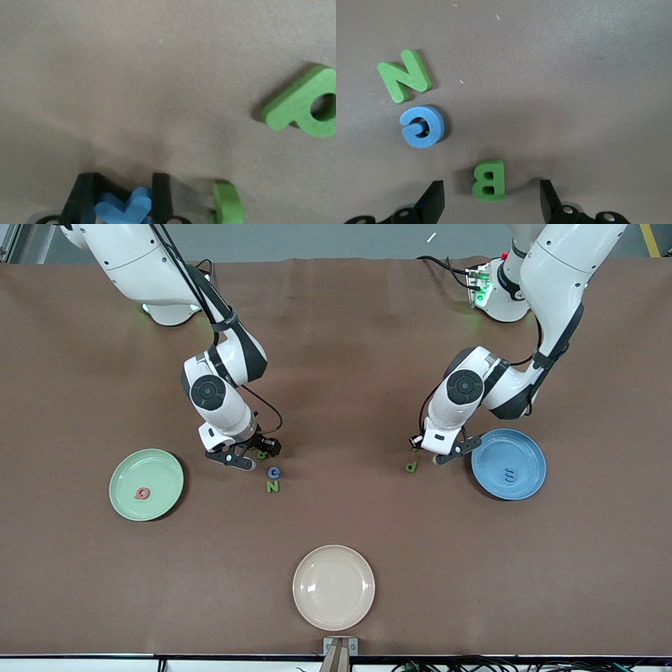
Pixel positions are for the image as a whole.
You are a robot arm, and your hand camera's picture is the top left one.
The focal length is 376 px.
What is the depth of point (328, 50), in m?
0.143
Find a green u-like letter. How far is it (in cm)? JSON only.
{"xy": [224, 205], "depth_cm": 14.6}
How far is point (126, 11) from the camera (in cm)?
14.1
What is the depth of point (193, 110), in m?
0.149
